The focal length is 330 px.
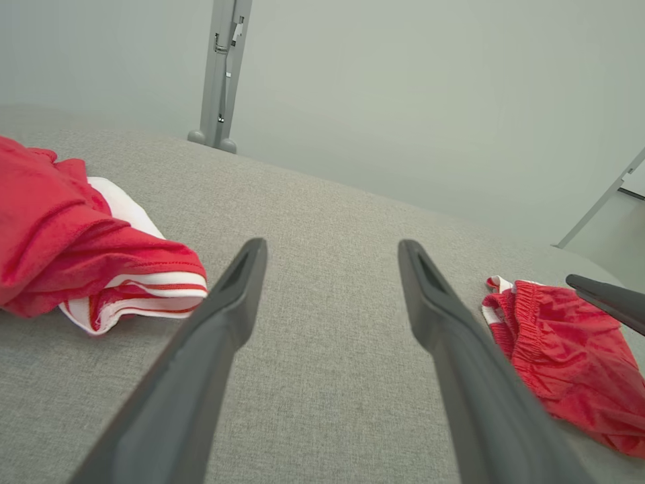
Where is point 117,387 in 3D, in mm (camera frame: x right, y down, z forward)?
(-117, 83, 185)

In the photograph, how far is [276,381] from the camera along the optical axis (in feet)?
0.703

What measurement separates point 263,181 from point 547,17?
0.611 meters

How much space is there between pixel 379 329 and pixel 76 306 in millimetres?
210

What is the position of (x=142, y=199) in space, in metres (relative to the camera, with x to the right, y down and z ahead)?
(-0.168, -0.040, 0.301)

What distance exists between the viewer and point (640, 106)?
2.135 feet

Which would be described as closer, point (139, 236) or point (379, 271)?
point (139, 236)

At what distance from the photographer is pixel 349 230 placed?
1.204ft

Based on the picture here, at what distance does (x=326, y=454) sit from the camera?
0.644ft

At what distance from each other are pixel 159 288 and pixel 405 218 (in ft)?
1.094

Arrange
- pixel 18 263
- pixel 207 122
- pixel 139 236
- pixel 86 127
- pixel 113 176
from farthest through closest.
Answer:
pixel 207 122, pixel 86 127, pixel 113 176, pixel 139 236, pixel 18 263

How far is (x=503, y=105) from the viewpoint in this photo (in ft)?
2.183

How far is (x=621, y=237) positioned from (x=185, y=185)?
2744mm

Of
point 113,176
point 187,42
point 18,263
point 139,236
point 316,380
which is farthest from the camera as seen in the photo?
point 187,42

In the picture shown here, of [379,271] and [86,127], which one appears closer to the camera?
[379,271]

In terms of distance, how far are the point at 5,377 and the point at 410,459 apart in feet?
0.792

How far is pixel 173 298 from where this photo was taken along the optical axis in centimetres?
18.9

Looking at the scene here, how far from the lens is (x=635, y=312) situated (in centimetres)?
24.1

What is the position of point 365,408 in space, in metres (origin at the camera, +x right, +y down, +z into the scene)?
(0.028, 0.111, 0.220)

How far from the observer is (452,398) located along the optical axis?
70mm

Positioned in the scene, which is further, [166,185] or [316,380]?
[166,185]

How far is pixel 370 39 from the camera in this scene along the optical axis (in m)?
0.599

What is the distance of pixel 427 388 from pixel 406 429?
0.037m
